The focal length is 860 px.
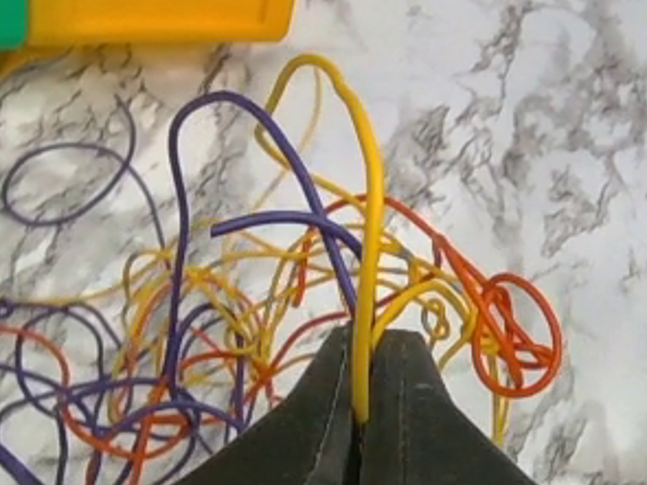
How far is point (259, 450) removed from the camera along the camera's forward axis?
0.09 metres

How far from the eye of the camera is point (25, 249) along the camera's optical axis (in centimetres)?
33.6

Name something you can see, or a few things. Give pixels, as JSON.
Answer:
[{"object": "cables", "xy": [200, 367]}]

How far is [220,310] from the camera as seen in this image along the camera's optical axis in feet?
1.17

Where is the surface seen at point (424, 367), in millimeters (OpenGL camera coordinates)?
(15, -18, -122)

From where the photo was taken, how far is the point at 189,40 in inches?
14.98

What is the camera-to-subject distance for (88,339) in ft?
1.08

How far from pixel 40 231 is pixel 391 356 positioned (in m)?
0.25

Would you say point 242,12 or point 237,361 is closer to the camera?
point 237,361

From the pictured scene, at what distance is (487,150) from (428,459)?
412 mm

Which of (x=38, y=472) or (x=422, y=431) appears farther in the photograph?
(x=38, y=472)

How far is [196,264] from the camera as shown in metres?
0.36

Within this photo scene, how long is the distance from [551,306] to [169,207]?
205 mm

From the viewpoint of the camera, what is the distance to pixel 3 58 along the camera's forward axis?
367 mm

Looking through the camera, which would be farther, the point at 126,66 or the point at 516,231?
the point at 516,231

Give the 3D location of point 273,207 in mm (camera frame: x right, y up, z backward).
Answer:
(-22, 16, -397)

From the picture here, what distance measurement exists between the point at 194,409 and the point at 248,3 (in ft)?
0.58

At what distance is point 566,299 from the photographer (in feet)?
1.50
